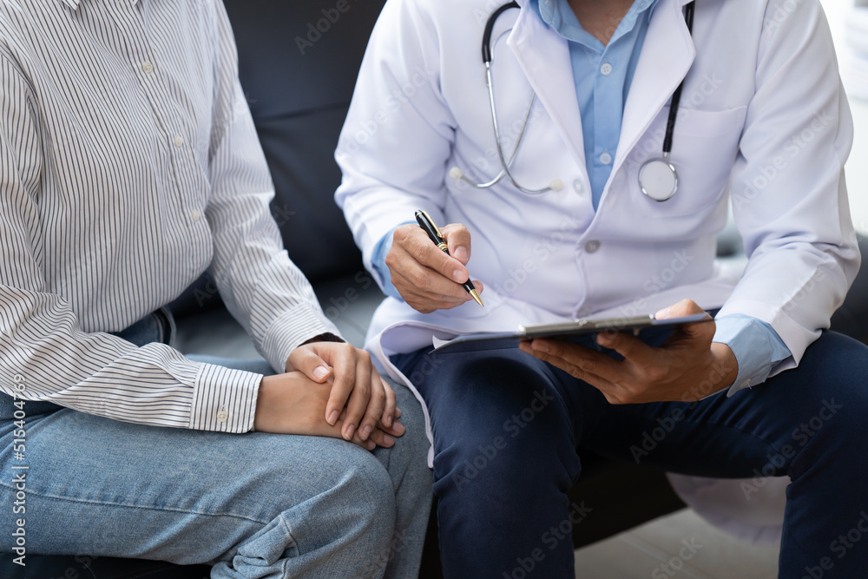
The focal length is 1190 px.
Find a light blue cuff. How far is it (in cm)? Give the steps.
Pixel: (750, 348)
Edges: (732, 313), (766, 378)
Apparent span = sqrt((766 - 732)^2 + (378 - 313)^2) = 73 px
Actual span ≈ 7.5 cm
Distance = focal length * actual span / apparent span = 1190 * 7.5 / 73 = 122.3 cm
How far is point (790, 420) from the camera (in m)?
1.24
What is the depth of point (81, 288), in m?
1.25
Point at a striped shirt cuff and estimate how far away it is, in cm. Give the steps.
Pixel: (293, 333)
Edges: (263, 354), (322, 314)
Apparent span = sqrt((322 - 263)^2 + (354 - 314)^2) = 71 px
Actual span ≈ 8.2 cm
Distance = focal length * actual span / apparent span = 1190 * 8.2 / 71 = 137.4 cm
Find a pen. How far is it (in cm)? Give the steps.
Pixel: (443, 246)
Edges: (418, 210), (481, 305)
Apparent span = sqrt((481 - 418)^2 + (305 - 210)^2) = 114 px
Actual span ≈ 11.9 cm
Distance = focal length * actual span / apparent span = 1190 * 11.9 / 114 = 124.2 cm
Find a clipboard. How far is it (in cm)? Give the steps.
Pixel: (572, 333)
Edges: (434, 344), (713, 318)
Apparent span = sqrt((713 - 434)^2 + (344 - 318)^2) = 280 px
Actual span ≈ 24.7 cm
Distance = focal length * actual span / apparent span = 1190 * 24.7 / 280 = 105.0 cm
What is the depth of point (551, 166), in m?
1.37
